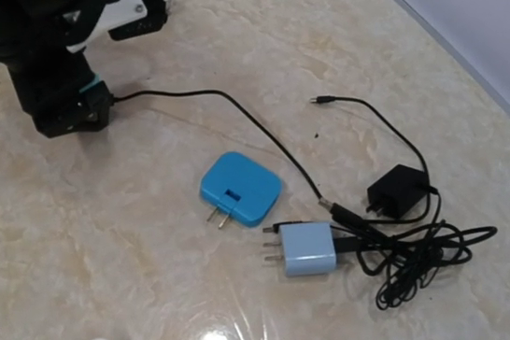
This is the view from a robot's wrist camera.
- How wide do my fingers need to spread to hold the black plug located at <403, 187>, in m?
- About 0.04 m.
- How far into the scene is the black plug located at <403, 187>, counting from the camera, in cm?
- Approximately 42 cm.
